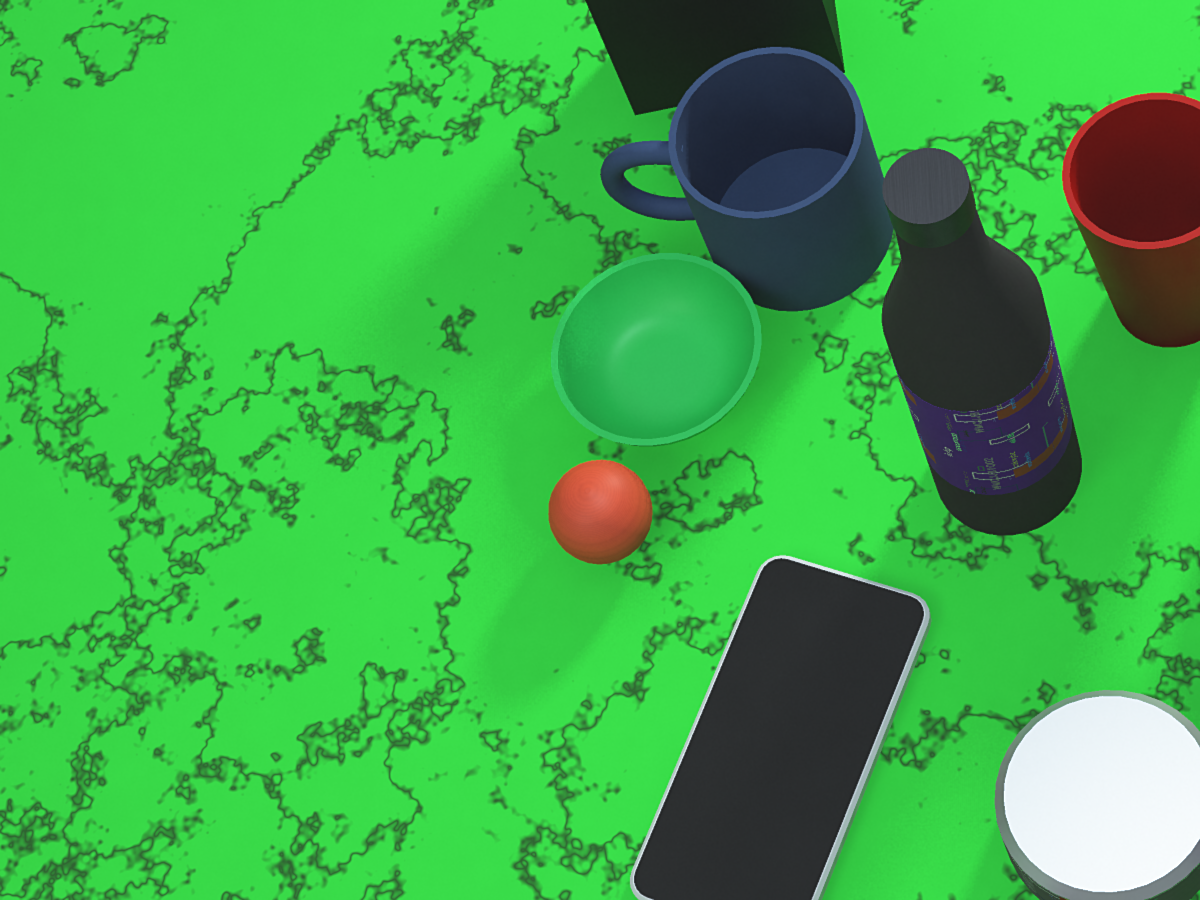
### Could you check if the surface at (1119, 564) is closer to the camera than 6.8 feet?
Yep

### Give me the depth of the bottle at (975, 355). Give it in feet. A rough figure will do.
4 feet

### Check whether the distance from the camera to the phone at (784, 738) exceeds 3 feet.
Yep

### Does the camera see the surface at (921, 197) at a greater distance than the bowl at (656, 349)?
Nope

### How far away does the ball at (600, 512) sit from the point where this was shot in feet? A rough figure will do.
4 feet

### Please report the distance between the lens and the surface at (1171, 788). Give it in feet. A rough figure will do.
4 feet

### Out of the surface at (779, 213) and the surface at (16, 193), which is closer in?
The surface at (779, 213)

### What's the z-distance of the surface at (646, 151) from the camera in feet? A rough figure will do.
4 feet

